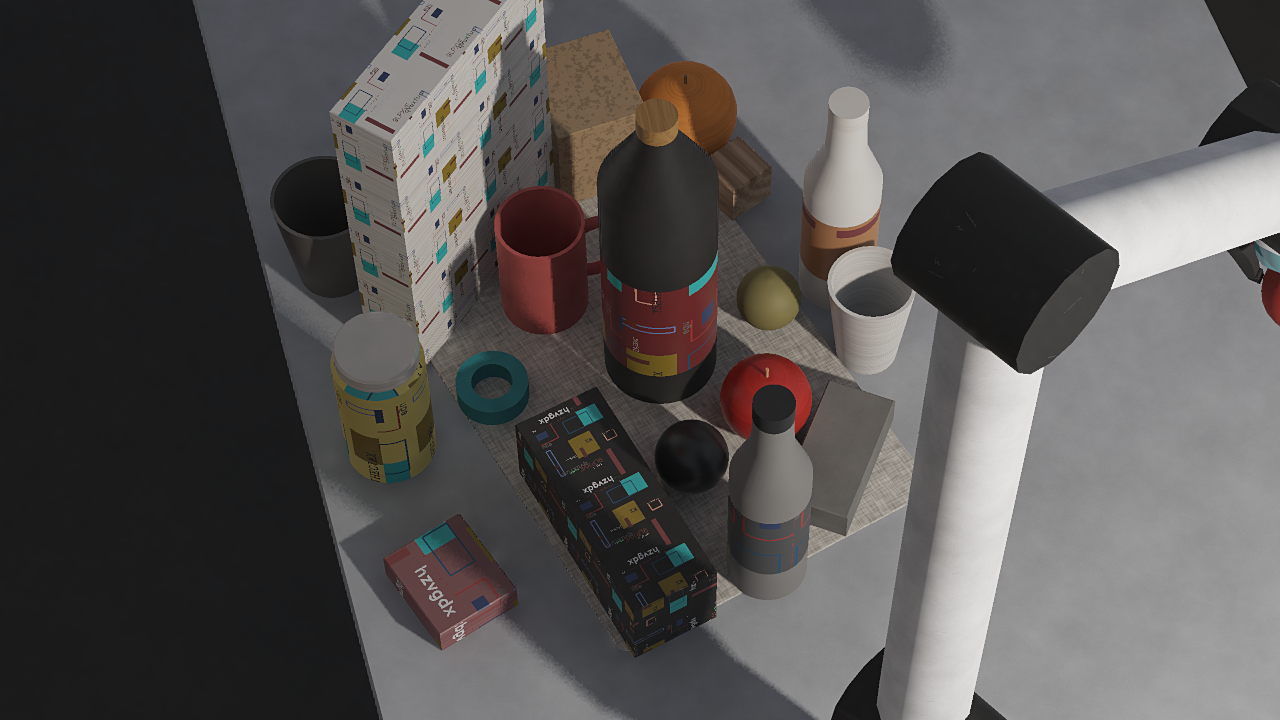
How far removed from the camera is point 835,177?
7.297 feet

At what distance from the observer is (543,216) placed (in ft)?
7.625

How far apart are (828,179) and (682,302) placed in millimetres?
147

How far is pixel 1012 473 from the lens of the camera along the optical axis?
165.9 cm

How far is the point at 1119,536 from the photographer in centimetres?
224.4

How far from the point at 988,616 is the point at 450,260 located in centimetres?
62.7

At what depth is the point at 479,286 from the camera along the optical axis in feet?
7.718

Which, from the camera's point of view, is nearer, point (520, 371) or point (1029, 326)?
point (1029, 326)

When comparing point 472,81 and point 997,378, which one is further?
point 472,81

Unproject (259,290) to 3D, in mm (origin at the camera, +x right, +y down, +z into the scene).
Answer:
(-399, -73, 3116)

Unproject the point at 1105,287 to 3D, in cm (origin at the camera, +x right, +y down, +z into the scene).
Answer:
(24.0, -3.7, 153.2)

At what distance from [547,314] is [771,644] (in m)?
0.323

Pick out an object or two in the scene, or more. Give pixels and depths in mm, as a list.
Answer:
- ball [691,456]: 2222 mm

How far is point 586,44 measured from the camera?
7.820ft

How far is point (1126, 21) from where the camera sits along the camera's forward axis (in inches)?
98.84

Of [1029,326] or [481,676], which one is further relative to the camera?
[481,676]

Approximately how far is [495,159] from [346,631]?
781 mm

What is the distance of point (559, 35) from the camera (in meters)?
2.511
